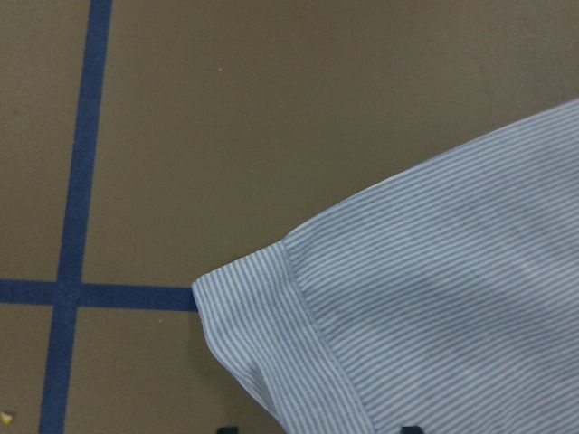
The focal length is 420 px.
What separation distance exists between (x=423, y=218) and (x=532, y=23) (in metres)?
0.120

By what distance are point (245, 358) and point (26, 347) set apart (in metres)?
0.091

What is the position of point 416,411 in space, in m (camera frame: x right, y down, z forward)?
(0.052, 0.079, 0.173)

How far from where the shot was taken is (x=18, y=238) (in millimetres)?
180

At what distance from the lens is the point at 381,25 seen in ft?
0.681

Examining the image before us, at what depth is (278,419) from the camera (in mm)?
166

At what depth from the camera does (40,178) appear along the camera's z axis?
0.604 feet

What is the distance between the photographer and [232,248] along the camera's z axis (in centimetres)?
18.6

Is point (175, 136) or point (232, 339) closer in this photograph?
point (232, 339)

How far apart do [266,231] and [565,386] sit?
14.8cm

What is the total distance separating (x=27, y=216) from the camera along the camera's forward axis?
0.181 metres

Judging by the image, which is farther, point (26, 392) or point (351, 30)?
point (351, 30)

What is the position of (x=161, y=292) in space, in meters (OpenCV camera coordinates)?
(-0.055, 0.031, 0.181)

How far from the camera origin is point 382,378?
6.86 inches

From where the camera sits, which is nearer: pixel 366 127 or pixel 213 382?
pixel 213 382

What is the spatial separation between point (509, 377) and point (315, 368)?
8.5 cm

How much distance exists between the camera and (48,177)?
0.184 meters

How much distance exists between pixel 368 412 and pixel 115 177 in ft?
0.482

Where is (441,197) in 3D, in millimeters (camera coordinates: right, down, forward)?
(69, -10, 193)

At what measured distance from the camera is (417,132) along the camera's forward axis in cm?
20.0

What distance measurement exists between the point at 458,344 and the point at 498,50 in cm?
14.5
